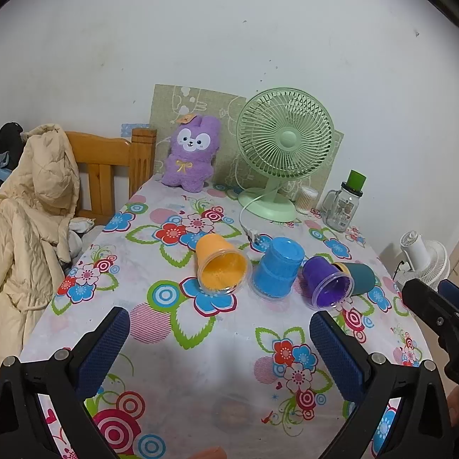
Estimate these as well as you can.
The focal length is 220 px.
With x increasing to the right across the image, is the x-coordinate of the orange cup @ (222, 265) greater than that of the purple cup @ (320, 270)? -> No.
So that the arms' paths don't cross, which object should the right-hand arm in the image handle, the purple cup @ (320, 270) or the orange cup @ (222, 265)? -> The purple cup.
